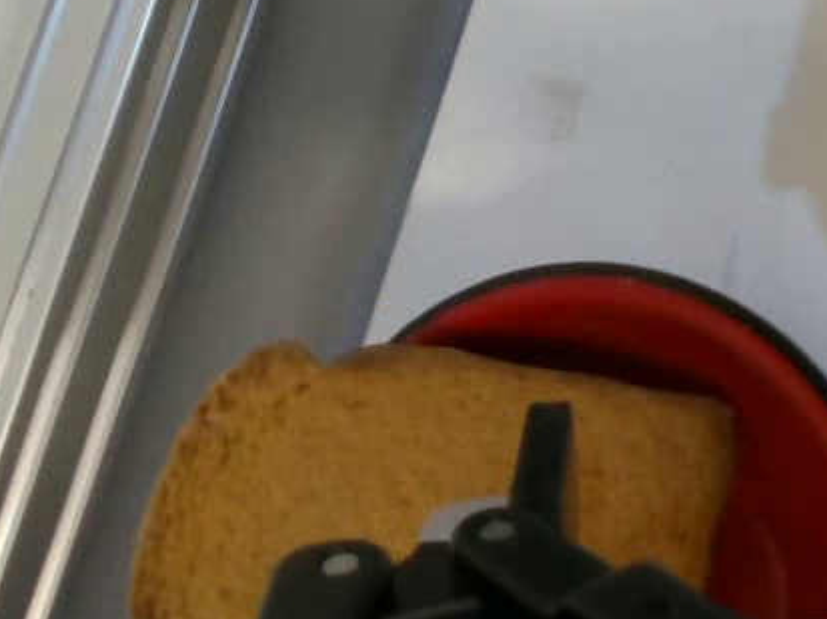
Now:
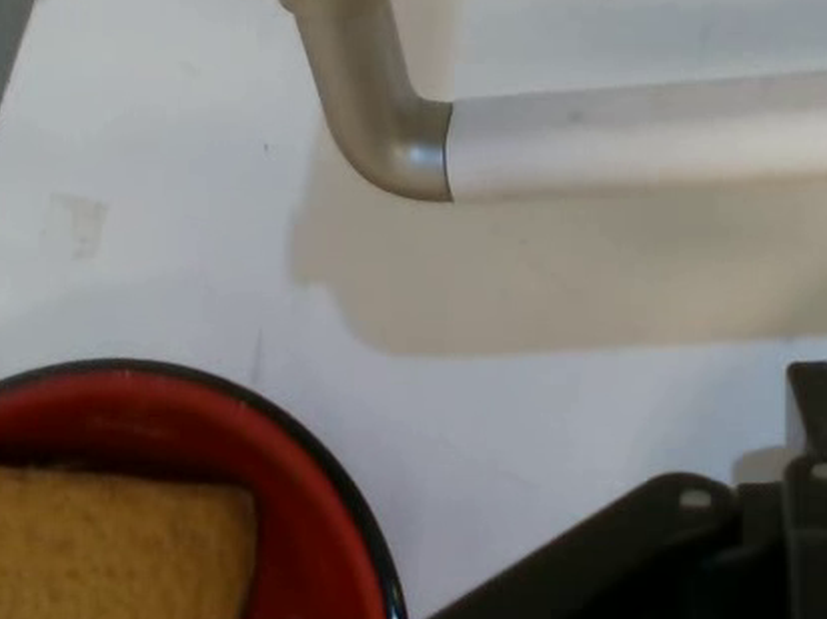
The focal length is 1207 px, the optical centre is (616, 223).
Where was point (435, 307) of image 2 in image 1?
out of view
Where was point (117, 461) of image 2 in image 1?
[603, 361]
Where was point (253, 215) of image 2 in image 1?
[729, 109]
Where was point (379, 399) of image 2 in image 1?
out of view
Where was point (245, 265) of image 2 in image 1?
[719, 162]
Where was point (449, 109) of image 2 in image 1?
out of view
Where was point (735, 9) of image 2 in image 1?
out of view
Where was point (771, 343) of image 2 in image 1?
out of view
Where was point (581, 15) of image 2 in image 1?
out of view
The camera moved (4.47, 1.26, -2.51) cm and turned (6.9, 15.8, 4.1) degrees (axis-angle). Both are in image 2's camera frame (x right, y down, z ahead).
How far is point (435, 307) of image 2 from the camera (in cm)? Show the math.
Match in image 1: out of view, so can't triangulate
Estimated depth ≈ 34.2 cm
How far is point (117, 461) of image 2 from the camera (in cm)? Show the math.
Match in image 1: (603, 361)
Lens distortion: small
Corrected for the turn = (603, 361) rotated by (-6.9, -15.8, -4.1) degrees = (272, 534)
Disparity in x = 272 - 117 = 155 px
Pixels from centre = 272 - 616 = -344 px
Depth = (focal length · move right - pixels from centre · move ahead) / disparity = (1207 · 4.47 - (-344) · (-2.51)) / 155 = (5395.29 - 863.44) / 155 = 4531.85 / 155 = 29.2 cm
